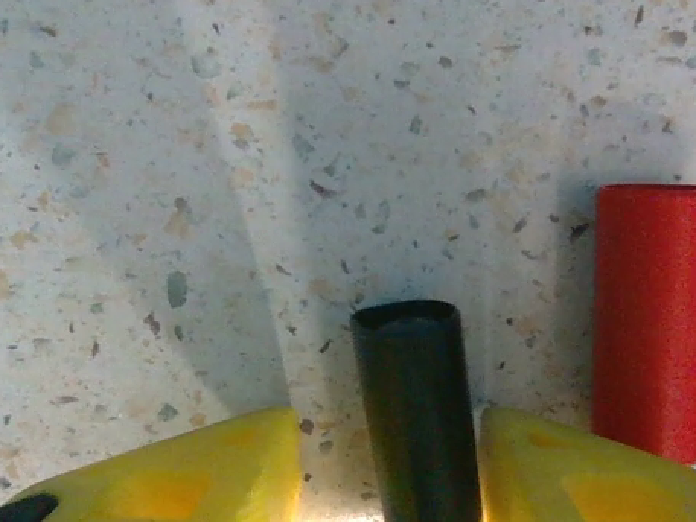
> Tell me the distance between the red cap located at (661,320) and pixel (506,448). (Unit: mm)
26 millimeters.
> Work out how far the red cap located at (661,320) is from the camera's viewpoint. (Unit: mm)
76 millimeters.
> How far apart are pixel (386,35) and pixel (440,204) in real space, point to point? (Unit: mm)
26 millimeters.
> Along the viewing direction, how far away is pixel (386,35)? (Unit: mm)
84 millimeters.
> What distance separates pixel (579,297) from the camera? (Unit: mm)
91 millimeters.
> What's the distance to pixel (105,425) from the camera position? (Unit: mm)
97 millimeters.
